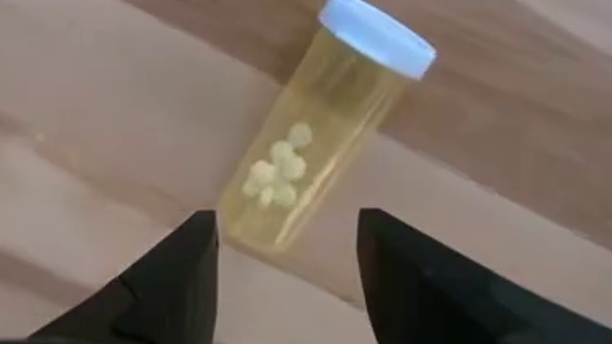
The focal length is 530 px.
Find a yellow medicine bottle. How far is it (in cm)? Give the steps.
Location: (325, 124)
Endpoints: (260, 253), (388, 14)
Apparent span = sqrt((388 - 260)**2 + (253 - 14)**2) = 271 px
True span ~ 7.7 cm
Distance = focal length * true span / apparent span = 530 * 7.7 / 271 = 15.1 cm
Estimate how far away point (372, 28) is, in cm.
12.5
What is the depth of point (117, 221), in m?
0.16
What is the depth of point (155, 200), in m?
0.15
